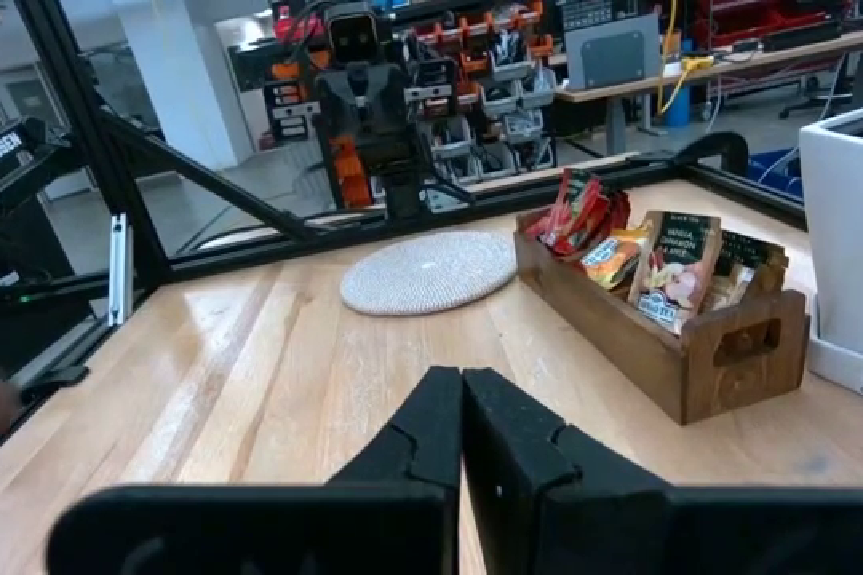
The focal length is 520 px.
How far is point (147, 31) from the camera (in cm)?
413.0
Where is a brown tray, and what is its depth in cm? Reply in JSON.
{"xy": [727, 366], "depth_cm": 28.5}
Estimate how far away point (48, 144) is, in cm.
77.4
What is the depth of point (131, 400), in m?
0.442
